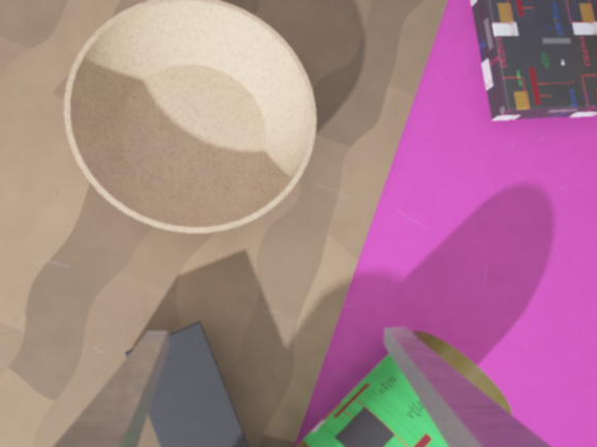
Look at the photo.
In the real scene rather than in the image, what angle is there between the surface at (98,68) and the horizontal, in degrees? 59°.
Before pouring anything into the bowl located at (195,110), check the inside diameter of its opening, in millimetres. 127 millimetres.
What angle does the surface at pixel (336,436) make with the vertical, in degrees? 25°.
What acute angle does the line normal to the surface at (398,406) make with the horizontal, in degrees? 47°.
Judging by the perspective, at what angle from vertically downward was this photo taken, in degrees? 18°.
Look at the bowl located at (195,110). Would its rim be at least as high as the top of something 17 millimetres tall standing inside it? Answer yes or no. Yes.
